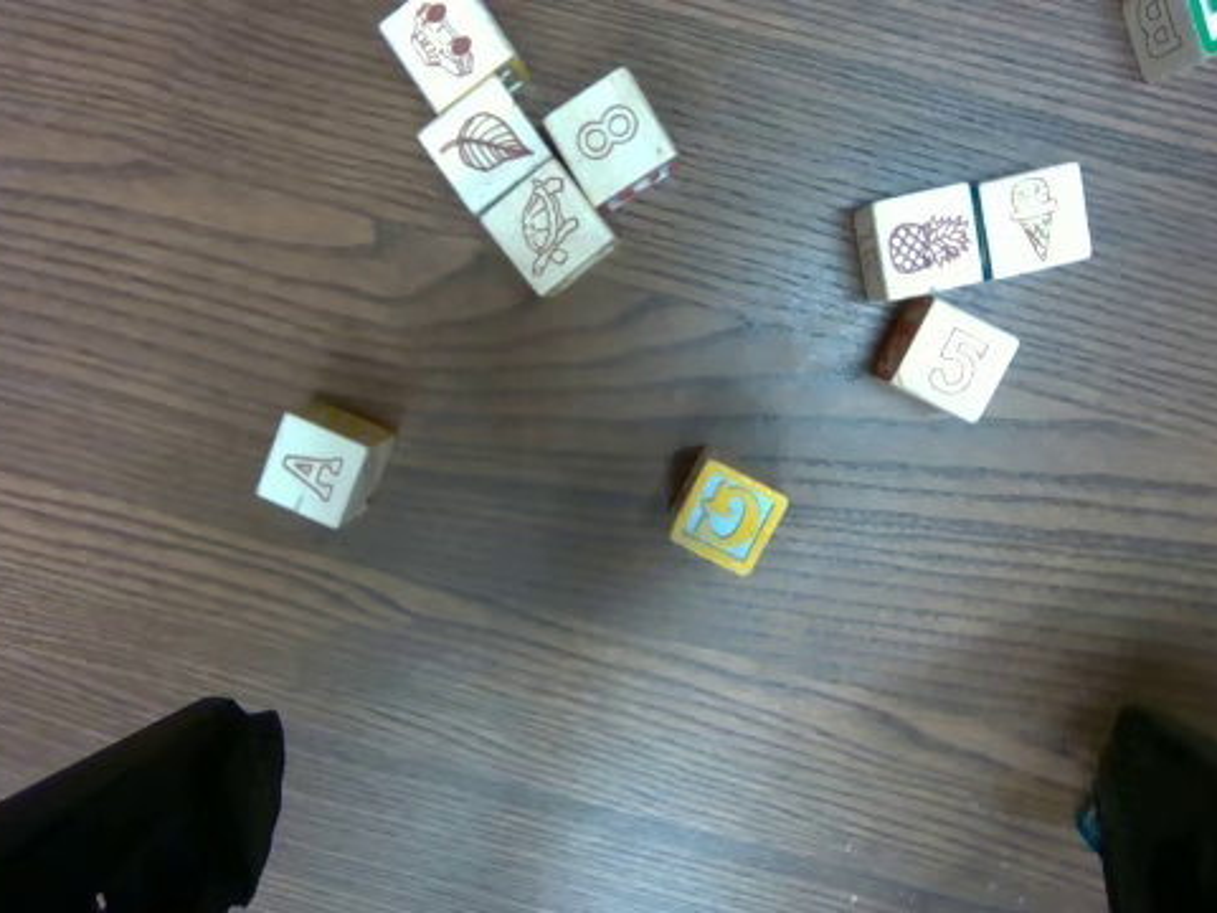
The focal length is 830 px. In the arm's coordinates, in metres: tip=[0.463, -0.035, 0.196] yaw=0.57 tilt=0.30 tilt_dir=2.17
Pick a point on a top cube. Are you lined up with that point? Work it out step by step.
Top cube: pixel (419, 36)
Going straight down, the gripper lands at: (660, 467)
Error right in the image ≈ -0.072 m
Error up in the image ≈ 0.134 m
Image right, in the arm's axes = (cos(yaw), sin(yaw)) = (cos(0.57), sin(0.57)) = (0.842, 0.540)
Image up, in the arm's axes = (-sin(yaw), cos(yaw)) = (-0.540, 0.842)
Move = error right × image right + error up × image up = -0.072 × (0.842, 0.540) + 0.134 × (-0.540, 0.842) = (-0.133, 0.074) m
Target = tip + move = (0.463, -0.035) + (-0.133, 0.074) = (0.330, 0.039) m
Length of the move = √((-0.133)² + 0.074²) = 0.152 m
Lined up (within 0.02 m)? 0.152 ≥ 0.02, so no
